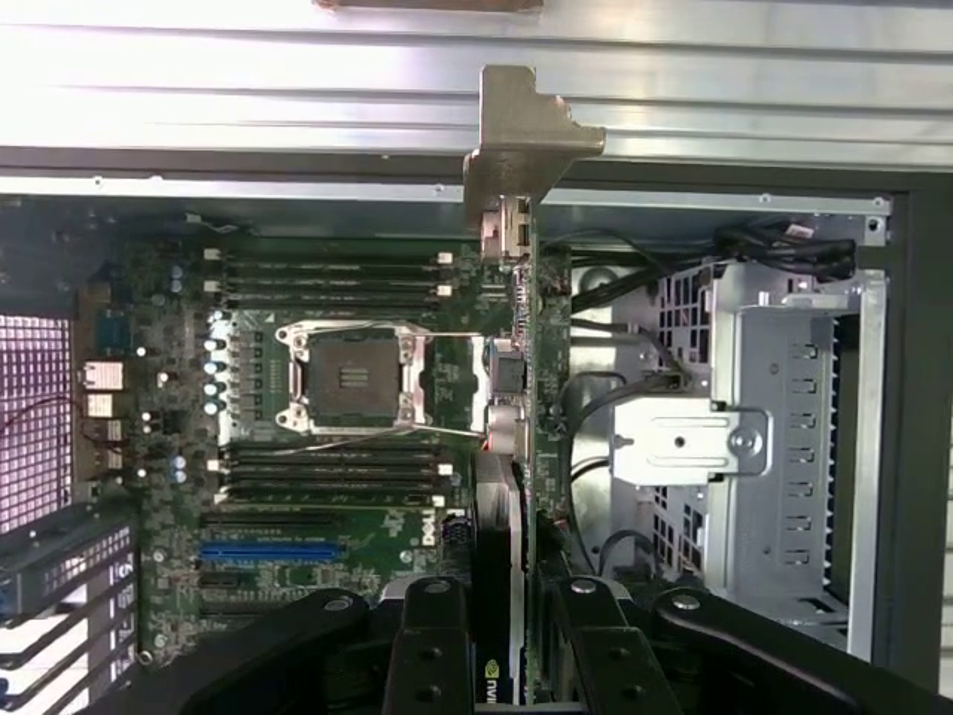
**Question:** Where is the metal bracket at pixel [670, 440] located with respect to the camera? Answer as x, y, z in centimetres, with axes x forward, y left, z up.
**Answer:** (31.5, -10.5, -4.1)

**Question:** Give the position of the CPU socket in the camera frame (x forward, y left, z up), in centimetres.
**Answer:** (38.6, 7.9, -0.5)

